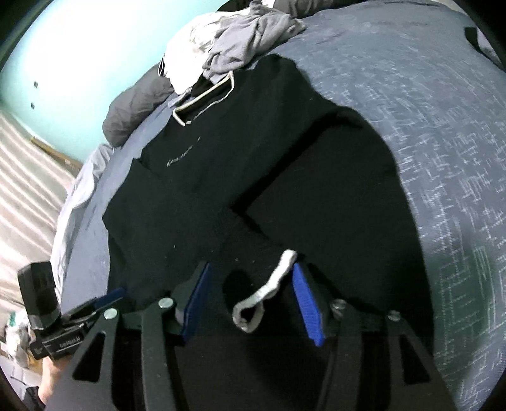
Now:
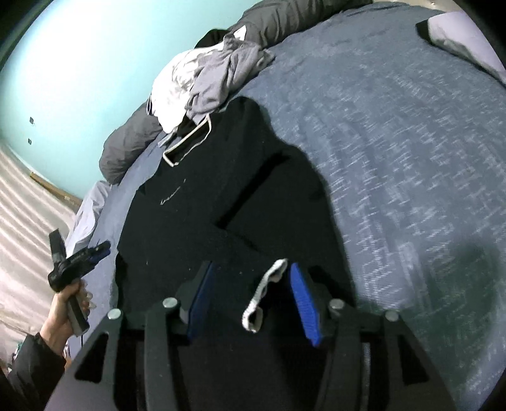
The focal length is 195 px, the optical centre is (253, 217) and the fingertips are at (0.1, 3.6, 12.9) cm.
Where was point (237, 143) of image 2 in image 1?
[270, 103]
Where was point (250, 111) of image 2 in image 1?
[289, 68]
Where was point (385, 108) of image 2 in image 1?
[445, 94]
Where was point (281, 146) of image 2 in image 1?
[333, 107]
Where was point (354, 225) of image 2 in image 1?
[429, 216]
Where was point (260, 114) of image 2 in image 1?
[299, 74]
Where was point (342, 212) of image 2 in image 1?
[415, 198]
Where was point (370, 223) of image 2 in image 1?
[447, 217]
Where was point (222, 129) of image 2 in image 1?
[249, 88]
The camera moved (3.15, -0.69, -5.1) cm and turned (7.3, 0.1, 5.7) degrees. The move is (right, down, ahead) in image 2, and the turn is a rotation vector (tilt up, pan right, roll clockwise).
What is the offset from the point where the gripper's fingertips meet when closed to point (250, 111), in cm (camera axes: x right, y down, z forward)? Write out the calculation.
Match in image 1: (289, 68)
Lens distortion: too large to triangulate
Depth by eye ≈ 26.9 cm
Right of the camera ≈ -0.3 cm
Down from the camera ≈ -16.4 cm
Offset = (right, down, depth) - fingertips = (-0.3, -16.4, 26.9) - (0.1, 3.6, 12.9) = (-0.4, -20.0, 14.0) cm
Would closing now pinch that exact spot? no
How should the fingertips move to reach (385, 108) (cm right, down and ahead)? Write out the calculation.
Match in image 1: (445, 94)
Lens distortion: too large to triangulate
Depth by eye ≈ 15.2 cm
Right of the camera ≈ 14.5 cm
Down from the camera ≈ -12.0 cm
Offset = (right, down, depth) - fingertips = (14.5, -12.0, 15.2) - (0.1, 3.6, 12.9) = (14.4, -15.6, 2.3) cm
Would closing now pinch that exact spot? no
